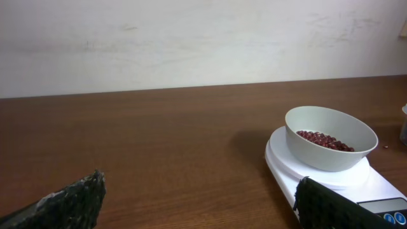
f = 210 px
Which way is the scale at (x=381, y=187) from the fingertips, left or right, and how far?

Right by 24.8 cm.

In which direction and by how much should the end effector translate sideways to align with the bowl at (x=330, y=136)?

Right by 21.5 cm.

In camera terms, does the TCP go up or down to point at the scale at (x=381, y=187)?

Down.

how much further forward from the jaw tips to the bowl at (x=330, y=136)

22.6 cm.

